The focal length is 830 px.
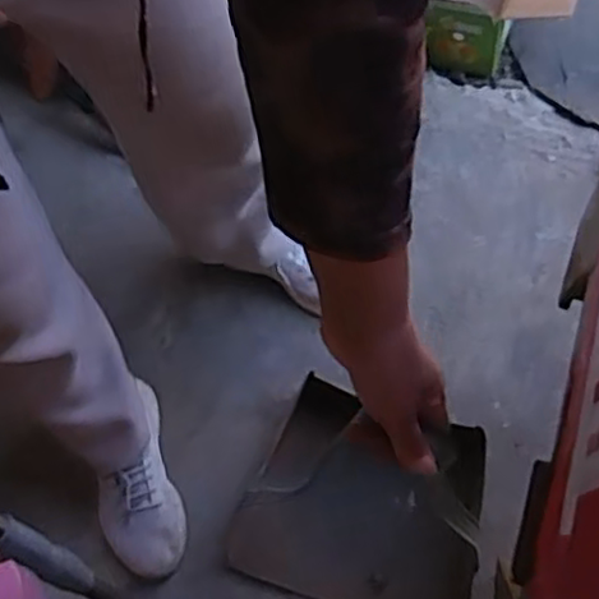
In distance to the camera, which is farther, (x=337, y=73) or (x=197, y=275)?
(x=197, y=275)

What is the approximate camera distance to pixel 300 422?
1.123 meters

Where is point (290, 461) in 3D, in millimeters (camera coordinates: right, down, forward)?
(-11, 216, 1100)

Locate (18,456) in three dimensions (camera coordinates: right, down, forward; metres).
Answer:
(-0.374, 0.210, 1.116)

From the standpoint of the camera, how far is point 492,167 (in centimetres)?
134.2

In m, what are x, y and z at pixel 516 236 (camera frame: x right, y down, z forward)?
(0.338, -0.097, 1.281)

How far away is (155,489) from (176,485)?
0.136 feet

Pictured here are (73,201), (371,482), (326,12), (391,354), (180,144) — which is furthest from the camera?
(73,201)

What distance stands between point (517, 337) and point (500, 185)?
0.260 m

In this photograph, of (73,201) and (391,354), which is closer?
(391,354)

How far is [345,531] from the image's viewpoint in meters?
1.105

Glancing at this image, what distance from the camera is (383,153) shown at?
0.421 m

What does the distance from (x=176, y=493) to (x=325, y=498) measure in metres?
0.201

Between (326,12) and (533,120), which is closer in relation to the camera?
(326,12)

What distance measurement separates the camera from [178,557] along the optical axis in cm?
110.8

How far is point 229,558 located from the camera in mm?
1114

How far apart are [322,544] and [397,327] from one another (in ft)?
2.162

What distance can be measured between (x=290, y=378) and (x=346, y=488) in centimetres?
18.7

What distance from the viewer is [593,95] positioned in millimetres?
1407

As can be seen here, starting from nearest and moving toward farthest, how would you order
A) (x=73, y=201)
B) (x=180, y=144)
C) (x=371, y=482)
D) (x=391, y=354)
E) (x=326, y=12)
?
(x=326, y=12), (x=391, y=354), (x=180, y=144), (x=371, y=482), (x=73, y=201)

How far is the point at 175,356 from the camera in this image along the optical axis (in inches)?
48.43

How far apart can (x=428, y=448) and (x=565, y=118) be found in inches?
38.36

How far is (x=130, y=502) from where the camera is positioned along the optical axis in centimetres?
108.2
